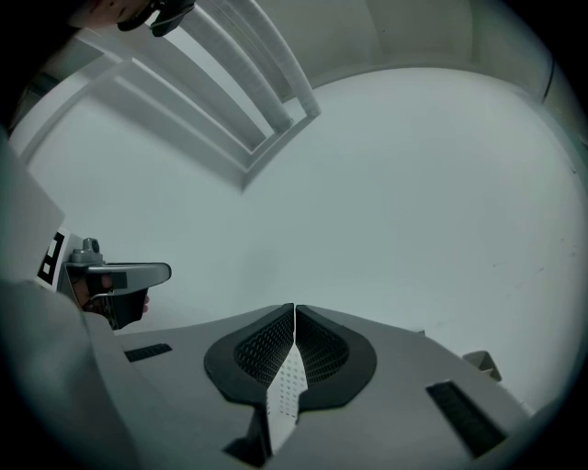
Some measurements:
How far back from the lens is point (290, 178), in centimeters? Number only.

60.8

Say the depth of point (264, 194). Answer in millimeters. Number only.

665

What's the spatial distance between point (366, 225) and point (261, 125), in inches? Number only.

37.1

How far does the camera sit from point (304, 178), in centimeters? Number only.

57.0

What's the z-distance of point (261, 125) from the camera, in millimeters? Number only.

796

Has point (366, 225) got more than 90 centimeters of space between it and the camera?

No.

